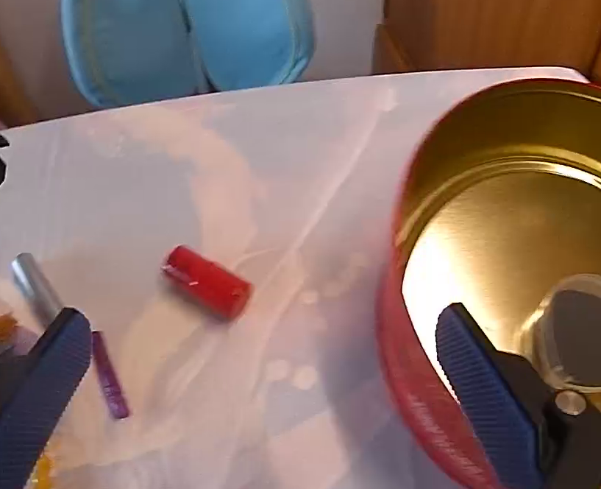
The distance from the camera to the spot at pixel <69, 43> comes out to 63 cm.
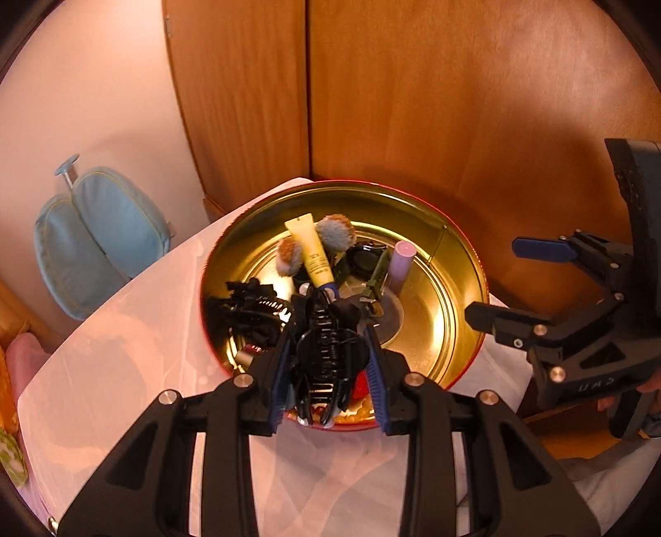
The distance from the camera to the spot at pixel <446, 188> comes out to 30 cm.
